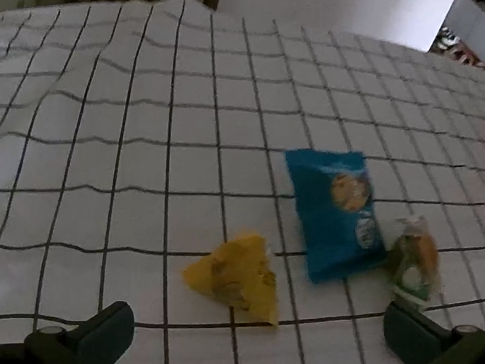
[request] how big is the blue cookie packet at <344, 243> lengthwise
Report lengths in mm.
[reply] Roughly 79 mm.
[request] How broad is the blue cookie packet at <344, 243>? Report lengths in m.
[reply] Roughly 0.048 m.
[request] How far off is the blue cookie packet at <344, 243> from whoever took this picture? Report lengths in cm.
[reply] Roughly 23.8 cm.
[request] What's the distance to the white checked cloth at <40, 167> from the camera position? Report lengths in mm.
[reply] Roughly 248 mm.
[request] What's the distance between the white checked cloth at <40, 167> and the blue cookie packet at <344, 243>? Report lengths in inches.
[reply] Roughly 8.4 in.
